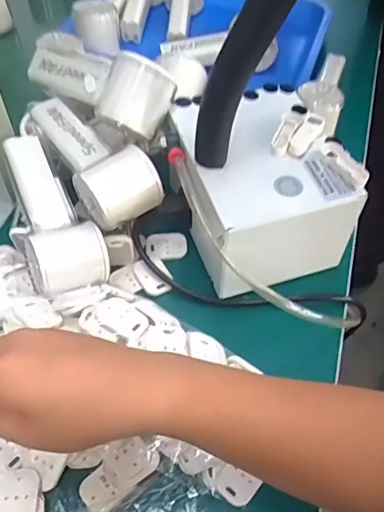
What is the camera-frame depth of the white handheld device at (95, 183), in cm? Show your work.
Edges: (51, 98), (123, 224)
Real size parallel to the image plane ≈ 13.3 cm
Size in the image = √((123 - 51)² + (224 - 98)²) = 145 px
Focal length ≈ 490 px
Depth = focal length · real size / size in the image = 490 · 13.3 / 145 = 44.9 cm
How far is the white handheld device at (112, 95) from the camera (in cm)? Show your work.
Edges: (36, 49), (167, 113)
Real size parallel to the image plane ≈ 13.3 cm
Size in the image = √((167 - 36)² + (113 - 49)²) = 146 px
Depth = focal length · real size / size in the image = 490 · 13.3 / 146 = 44.6 cm
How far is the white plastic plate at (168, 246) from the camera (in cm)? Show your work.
Edges: (145, 248), (187, 245)
Real size parallel to the image plane ≈ 4.2 cm
Size in the image = √((187 - 145)² + (248 - 245)²) = 42 px
Depth = focal length · real size / size in the image = 490 · 4.2 / 42 = 49.0 cm
